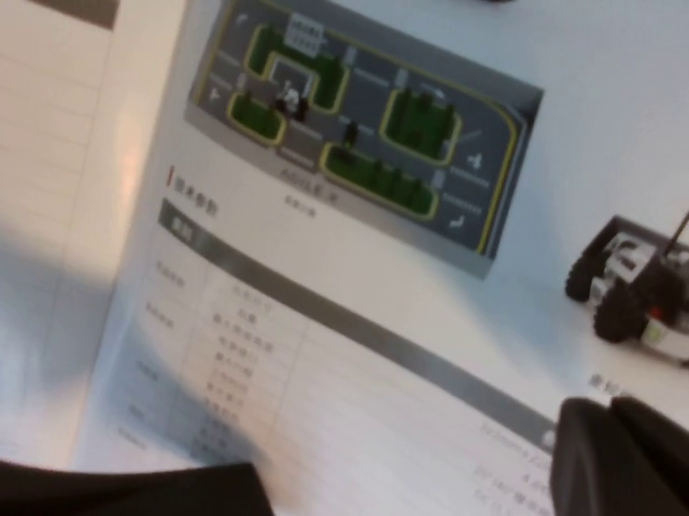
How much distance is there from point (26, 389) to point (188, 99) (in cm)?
12.0

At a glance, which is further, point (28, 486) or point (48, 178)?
point (48, 178)

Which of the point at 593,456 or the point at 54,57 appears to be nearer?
the point at 593,456

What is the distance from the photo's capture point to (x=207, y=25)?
0.156m

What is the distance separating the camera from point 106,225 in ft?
0.608

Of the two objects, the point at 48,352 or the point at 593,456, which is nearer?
the point at 593,456

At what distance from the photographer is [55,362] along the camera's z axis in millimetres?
208

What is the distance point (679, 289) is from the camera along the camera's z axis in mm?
116

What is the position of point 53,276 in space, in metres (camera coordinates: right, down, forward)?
(-0.088, 0.001, 0.200)

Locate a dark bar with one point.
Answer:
(355, 334)

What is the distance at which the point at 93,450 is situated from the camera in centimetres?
20.5

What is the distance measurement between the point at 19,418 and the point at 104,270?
0.074m

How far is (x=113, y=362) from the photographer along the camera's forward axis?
0.632 ft

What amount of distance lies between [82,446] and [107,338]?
4.1 cm

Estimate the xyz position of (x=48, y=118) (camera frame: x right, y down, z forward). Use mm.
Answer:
(-84, -44, 188)

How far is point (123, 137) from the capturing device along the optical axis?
17.6cm

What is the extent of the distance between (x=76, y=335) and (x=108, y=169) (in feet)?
0.178

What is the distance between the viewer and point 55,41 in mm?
180
